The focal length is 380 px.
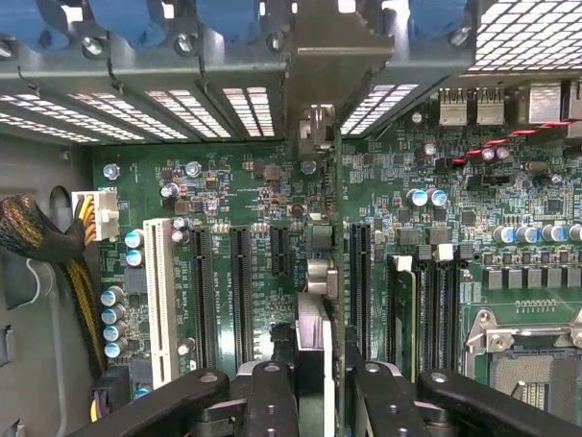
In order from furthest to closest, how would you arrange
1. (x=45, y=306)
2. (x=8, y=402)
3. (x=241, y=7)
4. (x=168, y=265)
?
(x=168, y=265)
(x=45, y=306)
(x=8, y=402)
(x=241, y=7)

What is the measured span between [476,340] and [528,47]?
0.143 m

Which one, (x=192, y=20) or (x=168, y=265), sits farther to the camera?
(x=168, y=265)

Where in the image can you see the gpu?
(313,352)

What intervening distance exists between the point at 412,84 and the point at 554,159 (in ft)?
0.467

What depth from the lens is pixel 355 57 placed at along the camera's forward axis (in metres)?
0.083

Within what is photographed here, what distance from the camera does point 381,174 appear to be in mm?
196

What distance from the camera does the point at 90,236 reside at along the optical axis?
0.168 m

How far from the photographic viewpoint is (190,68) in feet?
0.284

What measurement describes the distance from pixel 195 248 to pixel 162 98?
0.098 meters

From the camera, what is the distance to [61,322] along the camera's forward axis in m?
0.176

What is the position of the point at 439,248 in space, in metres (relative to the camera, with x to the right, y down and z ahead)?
(0.072, 0.014, 0.182)

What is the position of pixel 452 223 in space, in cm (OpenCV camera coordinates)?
(8.5, 0.3, 19.8)

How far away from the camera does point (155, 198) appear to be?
19.5 centimetres

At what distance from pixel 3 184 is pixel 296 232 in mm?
126

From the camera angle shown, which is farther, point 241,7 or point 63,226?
point 63,226

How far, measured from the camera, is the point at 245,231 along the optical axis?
0.193 metres

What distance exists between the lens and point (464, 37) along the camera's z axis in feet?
0.278
